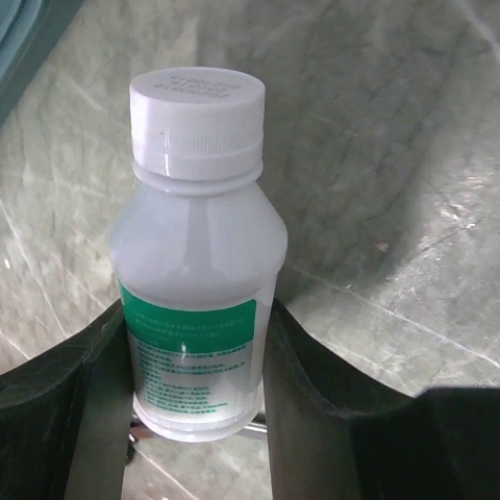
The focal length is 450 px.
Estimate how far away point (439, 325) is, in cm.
13.4
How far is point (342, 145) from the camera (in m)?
0.115
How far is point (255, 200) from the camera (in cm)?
9.8
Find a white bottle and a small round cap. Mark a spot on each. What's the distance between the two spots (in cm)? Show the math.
White bottle: at (197, 234), depth ≈ 9.5 cm
Small round cap: at (197, 104), depth ≈ 8.3 cm
Difference across the image ≈ 2.4 cm
Depth difference = 9.5 − 8.3 = 1.2 cm
Straight-line distance = √(difference across the image² + depth difference²) = √(2.4² + 1.2²) = 2.7 cm
